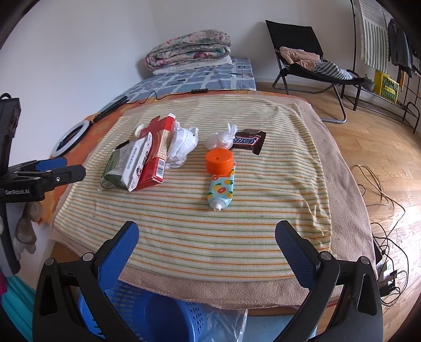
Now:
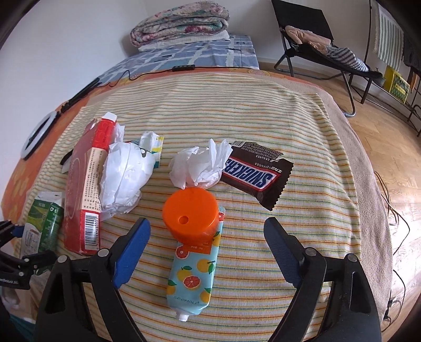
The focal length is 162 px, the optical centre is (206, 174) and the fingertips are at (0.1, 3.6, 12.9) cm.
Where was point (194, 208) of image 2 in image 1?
[221, 154]
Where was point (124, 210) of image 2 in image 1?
[176, 165]
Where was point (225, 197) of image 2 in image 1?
[235, 157]
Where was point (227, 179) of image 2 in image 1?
[236, 145]
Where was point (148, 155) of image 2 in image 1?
[195, 136]
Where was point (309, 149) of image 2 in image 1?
[283, 134]
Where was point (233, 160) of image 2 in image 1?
[238, 137]
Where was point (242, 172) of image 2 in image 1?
[243, 141]
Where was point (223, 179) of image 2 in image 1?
[234, 146]
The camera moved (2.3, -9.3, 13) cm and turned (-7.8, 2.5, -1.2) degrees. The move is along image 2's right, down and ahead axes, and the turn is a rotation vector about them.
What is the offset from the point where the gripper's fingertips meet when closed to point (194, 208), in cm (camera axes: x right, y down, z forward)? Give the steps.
Same point in image 1: (221, 154)
Lens distortion: small
Corrected for the turn = (221, 154) rotated by (7.8, -2.5, 1.2) degrees = (215, 131)
Disparity in y = 131 - 208 = -77 px
Pixels from centre = 131 - 174 = -43 px
Depth = (focal length * move down - pixels from centre * move ahead) / disparity = (162 * (-9.3) - (-43) * 13) / (-77) = (-1506.6 - (-559)) / (-77) = -947.6 / (-77) = 12.3 cm
Right of the camera = (x - centre x) * depth / focal length = (194 - 206) * 12.3 / 162 = -0.9 cm
Down from the camera = (y - centre y) * depth / focal length = (208 - 174) * 12.3 / 162 = 2.6 cm
From the fingertips = (right, down, depth) - fingertips = (-0.9, 2.6, 12.3) - (0.1, 3.6, 12.9) = (-1.0, -1.0, -0.6) cm
If I closed now, would that point be between the fingertips? maybe
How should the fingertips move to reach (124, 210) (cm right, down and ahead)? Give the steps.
Same point in image 1: (176, 165)
Lens distortion: too large to triangulate
Depth: about 14.4 cm
Right of the camera: about -8.3 cm
Down from the camera: about 3.6 cm
From the fingertips = (right, down, depth) - fingertips = (-8.3, 3.6, 14.4) - (0.1, 3.6, 12.9) = (-8.4, 0.0, 1.5) cm
If I closed now, would that point be between the fingertips? no
